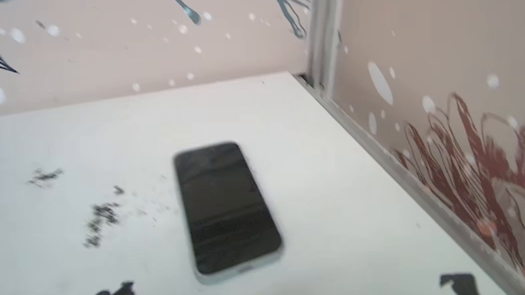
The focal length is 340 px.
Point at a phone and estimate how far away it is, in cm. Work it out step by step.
Pixel: (235, 236)
Opposite edges: (187, 219), (264, 201)
Span in the image = sqrt((264 - 187)**2 + (219 - 201)**2) = 79 px
Physical span ~ 6.9 cm
Distance from the camera = focal length * physical span / span in the image = 340 * 6.9 / 79 = 29.7 cm
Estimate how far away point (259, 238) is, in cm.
27.8
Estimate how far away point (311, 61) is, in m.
0.585
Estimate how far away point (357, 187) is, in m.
0.346
